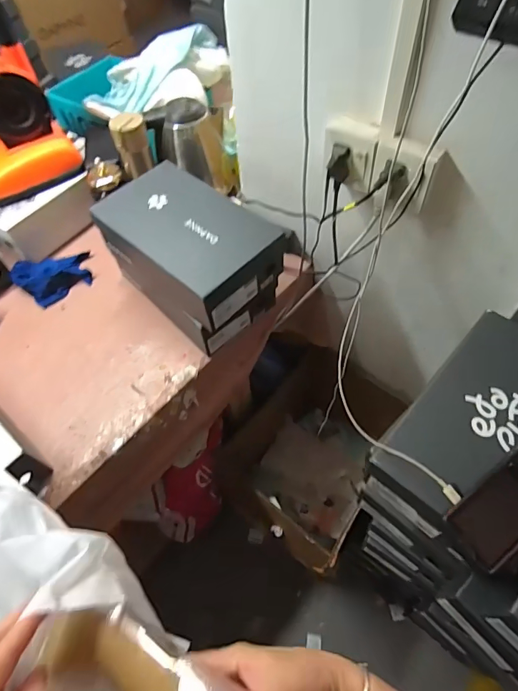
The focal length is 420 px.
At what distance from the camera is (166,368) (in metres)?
0.777

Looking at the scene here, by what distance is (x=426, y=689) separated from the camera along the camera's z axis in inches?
41.01

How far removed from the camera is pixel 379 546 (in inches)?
31.72

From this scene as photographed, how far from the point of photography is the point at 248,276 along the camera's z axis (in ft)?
2.207

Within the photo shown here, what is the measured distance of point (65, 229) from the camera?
912 millimetres

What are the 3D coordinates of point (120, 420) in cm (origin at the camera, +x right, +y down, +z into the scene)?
(-23.6, 12.7, 72.5)

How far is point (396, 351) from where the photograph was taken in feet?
3.334

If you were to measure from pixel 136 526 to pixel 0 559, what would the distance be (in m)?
0.821

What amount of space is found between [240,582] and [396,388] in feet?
2.282

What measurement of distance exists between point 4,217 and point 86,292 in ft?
0.694

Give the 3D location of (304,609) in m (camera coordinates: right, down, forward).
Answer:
(0.125, 0.716, 1.159)

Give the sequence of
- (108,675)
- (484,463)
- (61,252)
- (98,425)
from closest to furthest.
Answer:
(108,675)
(484,463)
(98,425)
(61,252)

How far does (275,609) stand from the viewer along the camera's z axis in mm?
1161

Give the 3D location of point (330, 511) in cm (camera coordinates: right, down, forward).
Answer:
(19.9, 46.0, 118.4)

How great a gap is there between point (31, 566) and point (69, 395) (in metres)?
0.434

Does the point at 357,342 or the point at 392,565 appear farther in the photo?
the point at 357,342

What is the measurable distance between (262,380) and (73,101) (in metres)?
0.847

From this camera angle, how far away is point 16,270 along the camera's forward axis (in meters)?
0.884

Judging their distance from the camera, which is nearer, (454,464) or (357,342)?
(454,464)

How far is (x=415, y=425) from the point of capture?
571 millimetres

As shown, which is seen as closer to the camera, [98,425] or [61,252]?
[98,425]

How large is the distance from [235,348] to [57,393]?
331 mm

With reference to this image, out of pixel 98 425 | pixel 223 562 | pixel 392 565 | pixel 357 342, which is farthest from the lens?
pixel 223 562
